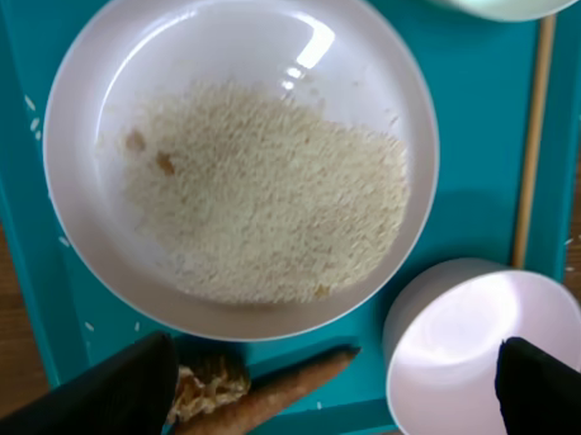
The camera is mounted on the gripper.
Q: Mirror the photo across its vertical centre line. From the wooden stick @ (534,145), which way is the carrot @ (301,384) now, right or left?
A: right
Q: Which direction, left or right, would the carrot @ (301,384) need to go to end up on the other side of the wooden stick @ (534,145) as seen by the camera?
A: right
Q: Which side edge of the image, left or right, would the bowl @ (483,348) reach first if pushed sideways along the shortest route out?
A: right
